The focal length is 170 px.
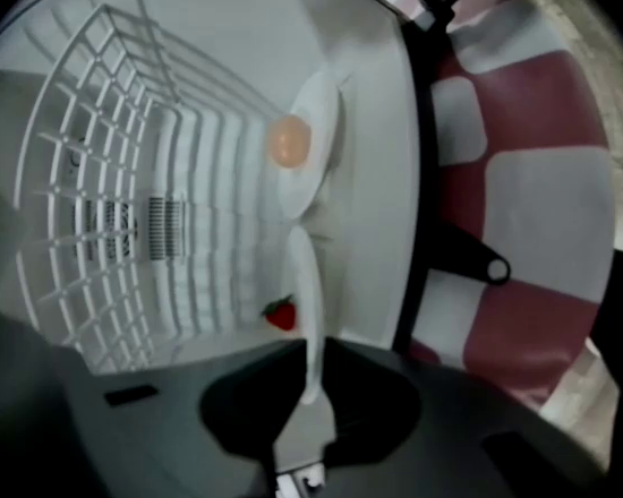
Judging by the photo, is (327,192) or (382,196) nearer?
(382,196)

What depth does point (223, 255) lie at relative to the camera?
227 mm

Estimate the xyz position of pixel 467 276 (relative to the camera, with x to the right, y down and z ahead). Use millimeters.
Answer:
(90, 15, 78)

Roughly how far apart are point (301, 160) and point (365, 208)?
8.9 cm

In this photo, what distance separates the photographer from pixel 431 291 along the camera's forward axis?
103 millimetres

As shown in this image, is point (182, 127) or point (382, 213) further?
point (182, 127)

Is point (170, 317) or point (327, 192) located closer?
point (327, 192)

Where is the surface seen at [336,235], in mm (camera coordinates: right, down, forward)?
(18, -9, 122)

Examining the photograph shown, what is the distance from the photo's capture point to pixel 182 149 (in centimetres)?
18.2

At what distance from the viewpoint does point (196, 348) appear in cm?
19.2

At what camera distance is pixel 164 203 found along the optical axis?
0.185 m

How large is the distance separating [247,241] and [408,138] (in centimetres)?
22.1

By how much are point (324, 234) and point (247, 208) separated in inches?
5.62

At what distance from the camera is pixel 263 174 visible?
0.228 m

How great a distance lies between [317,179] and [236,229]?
5.79 inches

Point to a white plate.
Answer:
(304,277)

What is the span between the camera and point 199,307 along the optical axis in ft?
0.723

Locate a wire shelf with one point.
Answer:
[102, 175]

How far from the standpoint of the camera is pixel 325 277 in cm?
13.4
